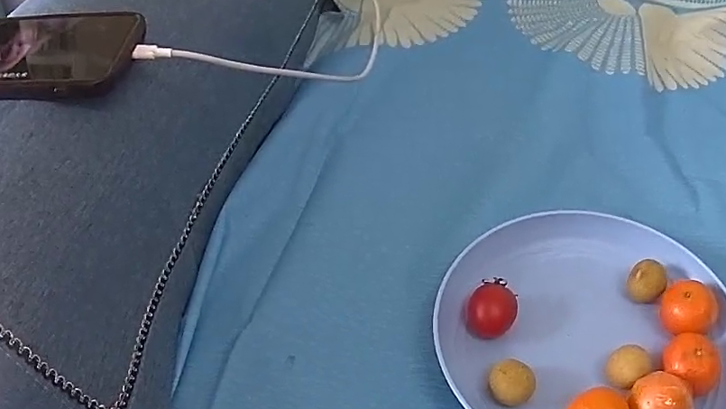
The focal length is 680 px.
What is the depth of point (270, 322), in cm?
41.0
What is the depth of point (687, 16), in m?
0.630
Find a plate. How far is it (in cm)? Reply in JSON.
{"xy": [567, 264], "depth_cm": 43.5}
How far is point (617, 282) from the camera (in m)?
0.427
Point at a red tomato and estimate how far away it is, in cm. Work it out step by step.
Pixel: (491, 309)
Opposite edges: (470, 331), (510, 291)
Span in the image = sqrt((510 - 470)^2 + (331 - 291)^2) = 57 px
Actual span: about 3.4 cm
Distance from the camera = focal length * actual span / span in the image = 680 * 3.4 / 57 = 40.6 cm
